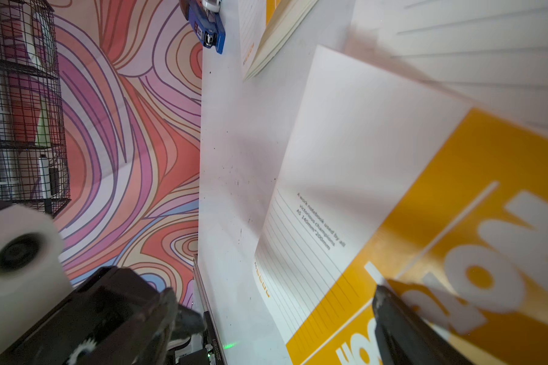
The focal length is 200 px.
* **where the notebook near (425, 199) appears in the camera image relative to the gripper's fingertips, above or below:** Above.
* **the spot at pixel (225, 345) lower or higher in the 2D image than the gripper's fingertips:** Lower.
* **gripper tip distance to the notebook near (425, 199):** 3.0 inches.
